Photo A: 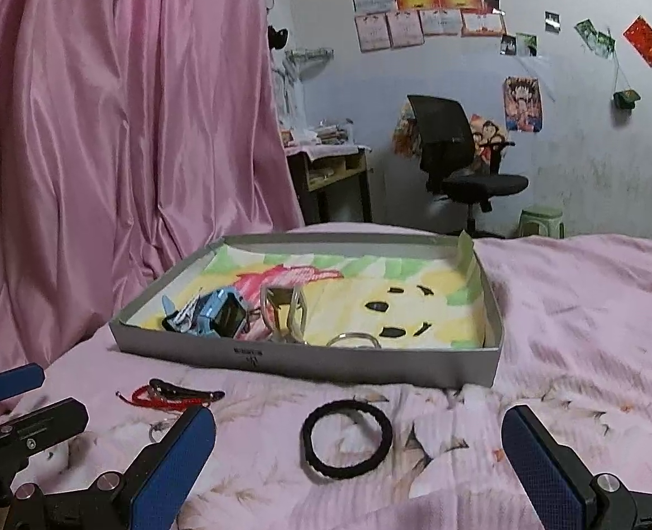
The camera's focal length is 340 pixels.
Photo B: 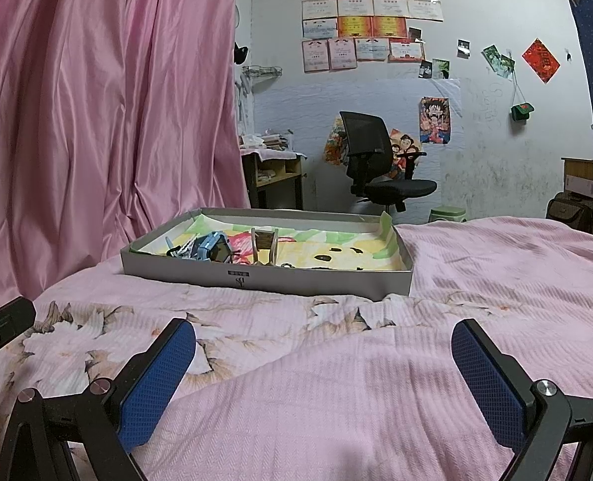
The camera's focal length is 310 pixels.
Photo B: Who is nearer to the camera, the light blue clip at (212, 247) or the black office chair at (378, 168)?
light blue clip
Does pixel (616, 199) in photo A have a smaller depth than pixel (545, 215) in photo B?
Yes.
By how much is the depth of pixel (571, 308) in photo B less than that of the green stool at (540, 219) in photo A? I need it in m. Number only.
1.471
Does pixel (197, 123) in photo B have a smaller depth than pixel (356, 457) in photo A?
No.
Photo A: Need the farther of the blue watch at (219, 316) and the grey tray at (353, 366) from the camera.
blue watch
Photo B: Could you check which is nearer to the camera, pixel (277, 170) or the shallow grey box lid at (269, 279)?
shallow grey box lid at (269, 279)
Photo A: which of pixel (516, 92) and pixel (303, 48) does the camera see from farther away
pixel (303, 48)
